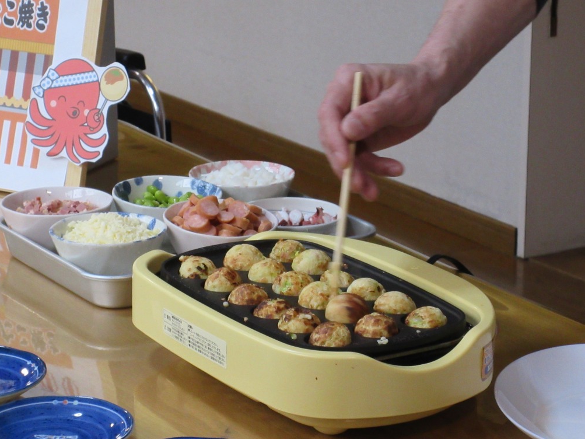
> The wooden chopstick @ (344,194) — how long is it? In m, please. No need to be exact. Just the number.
0.2
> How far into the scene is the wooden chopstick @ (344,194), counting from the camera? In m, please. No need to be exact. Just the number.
1.3
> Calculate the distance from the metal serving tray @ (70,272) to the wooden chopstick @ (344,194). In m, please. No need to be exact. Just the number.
0.4
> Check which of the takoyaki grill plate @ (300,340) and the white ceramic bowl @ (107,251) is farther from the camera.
white ceramic bowl
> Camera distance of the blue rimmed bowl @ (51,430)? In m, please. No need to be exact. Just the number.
1.3
